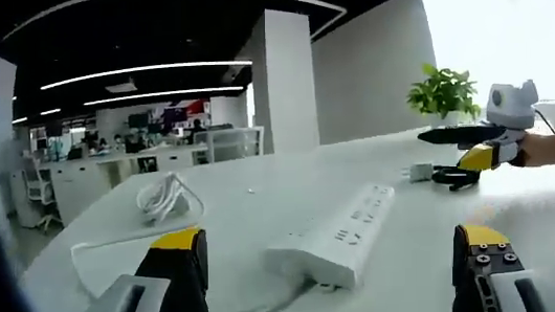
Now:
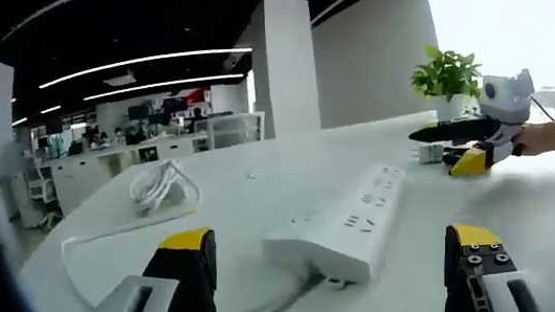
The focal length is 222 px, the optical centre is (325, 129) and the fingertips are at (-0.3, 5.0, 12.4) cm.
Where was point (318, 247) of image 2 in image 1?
[311, 255]
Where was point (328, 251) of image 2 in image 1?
[319, 260]
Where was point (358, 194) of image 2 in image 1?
[349, 211]
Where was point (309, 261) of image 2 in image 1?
[302, 268]
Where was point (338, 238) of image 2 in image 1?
[329, 249]
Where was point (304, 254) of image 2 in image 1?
[298, 262]
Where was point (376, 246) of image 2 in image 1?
[362, 257]
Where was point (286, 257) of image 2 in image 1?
[282, 264]
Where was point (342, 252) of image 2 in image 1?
[332, 261]
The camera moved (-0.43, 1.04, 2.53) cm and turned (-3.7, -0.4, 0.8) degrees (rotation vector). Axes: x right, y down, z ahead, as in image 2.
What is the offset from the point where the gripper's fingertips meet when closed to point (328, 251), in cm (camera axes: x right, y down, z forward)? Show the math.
Same point in image 1: (319, 260)
Lens distortion: too large to triangulate
Depth ≈ 13.7 cm
Right of the camera ≈ 0.2 cm
Down from the camera ≈ 8.5 cm
Offset = (right, down, depth) - fingertips = (0.2, 8.5, 13.7) - (-0.3, 5.0, 12.4) = (0.5, 3.5, 1.3) cm
Between the fingers? no
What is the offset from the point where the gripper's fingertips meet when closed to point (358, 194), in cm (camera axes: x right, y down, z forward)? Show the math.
Same point in image 1: (349, 211)
Lens distortion: small
Without the rotation = (349, 211) rotated by (3.7, 0.4, -0.8) degrees = (351, 195)
Shift in x = 351 - 358 = -7 px, too small to triangulate
Depth ≈ 22.4 cm
Right of the camera ≈ 3.5 cm
Down from the camera ≈ 6.8 cm
Offset = (right, down, depth) - fingertips = (3.5, 6.8, 22.4) - (-0.3, 5.0, 12.4) = (3.8, 1.8, 10.0) cm
Between the fingers? no
